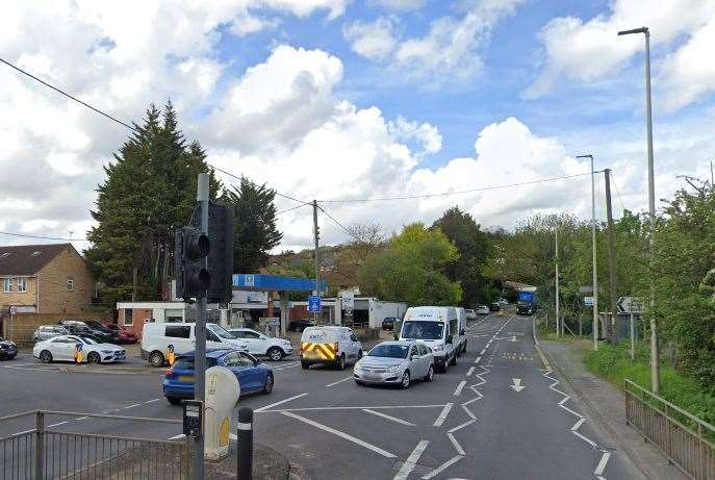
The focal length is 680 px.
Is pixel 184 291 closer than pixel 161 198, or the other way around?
pixel 184 291

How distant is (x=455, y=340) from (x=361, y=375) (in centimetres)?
1073

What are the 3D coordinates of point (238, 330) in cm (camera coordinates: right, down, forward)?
(-561, 428, 3234)

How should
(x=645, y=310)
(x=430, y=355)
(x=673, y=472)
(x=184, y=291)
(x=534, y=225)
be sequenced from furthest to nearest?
(x=534, y=225) → (x=430, y=355) → (x=645, y=310) → (x=673, y=472) → (x=184, y=291)

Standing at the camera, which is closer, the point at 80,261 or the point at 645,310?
the point at 645,310

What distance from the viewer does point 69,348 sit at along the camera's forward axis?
1221 inches

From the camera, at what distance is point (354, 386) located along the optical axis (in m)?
21.1

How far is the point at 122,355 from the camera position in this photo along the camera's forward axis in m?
31.4

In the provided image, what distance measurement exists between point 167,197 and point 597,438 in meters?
47.1

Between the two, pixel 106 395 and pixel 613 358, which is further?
pixel 613 358

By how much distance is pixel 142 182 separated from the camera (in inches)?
2202

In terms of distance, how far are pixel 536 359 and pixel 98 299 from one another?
41.1 m

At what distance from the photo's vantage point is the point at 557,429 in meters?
14.5

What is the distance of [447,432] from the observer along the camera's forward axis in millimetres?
13766

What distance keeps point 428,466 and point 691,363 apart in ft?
17.4

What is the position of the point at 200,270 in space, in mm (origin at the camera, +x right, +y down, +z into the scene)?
(-1737, 334, 7566)

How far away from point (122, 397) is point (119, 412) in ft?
9.12

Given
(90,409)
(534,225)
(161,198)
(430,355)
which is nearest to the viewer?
(90,409)

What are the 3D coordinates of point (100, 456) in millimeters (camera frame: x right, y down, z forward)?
(-3665, 3086, 9758)

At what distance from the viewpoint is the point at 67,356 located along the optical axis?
3106 centimetres

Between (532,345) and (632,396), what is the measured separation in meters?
32.7

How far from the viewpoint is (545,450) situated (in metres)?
12.3

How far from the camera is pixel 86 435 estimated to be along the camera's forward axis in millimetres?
8648
